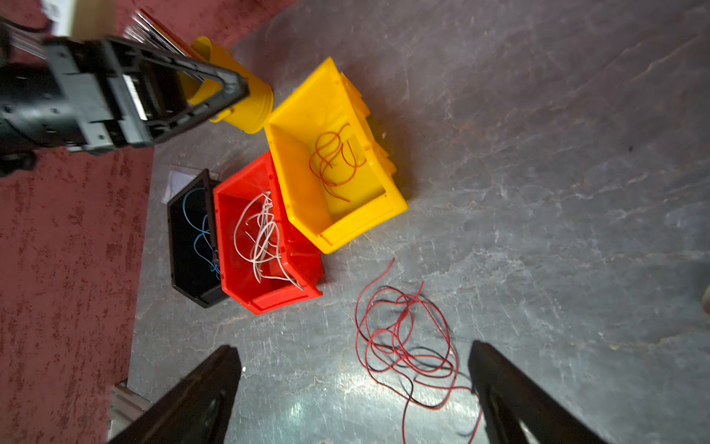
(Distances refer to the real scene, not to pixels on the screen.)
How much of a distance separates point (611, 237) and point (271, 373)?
0.426 m

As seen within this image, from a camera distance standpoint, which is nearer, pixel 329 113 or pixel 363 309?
pixel 363 309

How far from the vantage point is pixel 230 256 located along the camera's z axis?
348mm

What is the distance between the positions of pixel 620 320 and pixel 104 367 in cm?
95.5

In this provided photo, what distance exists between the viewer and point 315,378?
1.099 feet

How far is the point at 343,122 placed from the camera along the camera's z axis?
361 mm

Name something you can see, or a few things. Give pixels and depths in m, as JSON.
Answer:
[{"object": "yellow cup", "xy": [246, 112], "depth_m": 0.417}]

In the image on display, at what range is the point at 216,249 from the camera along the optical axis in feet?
1.147

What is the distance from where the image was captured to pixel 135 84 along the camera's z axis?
0.575 feet

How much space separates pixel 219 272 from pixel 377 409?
0.332 m

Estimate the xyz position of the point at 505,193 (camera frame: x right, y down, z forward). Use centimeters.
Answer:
(15.8, -2.2, 25.3)

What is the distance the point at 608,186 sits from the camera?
21.5 centimetres

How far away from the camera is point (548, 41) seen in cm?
25.0

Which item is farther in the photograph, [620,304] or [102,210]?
[102,210]

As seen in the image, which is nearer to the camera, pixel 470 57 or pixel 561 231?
pixel 561 231

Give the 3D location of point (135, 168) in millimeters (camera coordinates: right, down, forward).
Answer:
(-601, -125, 696)

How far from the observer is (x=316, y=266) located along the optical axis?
335mm

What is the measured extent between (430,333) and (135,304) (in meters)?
0.786
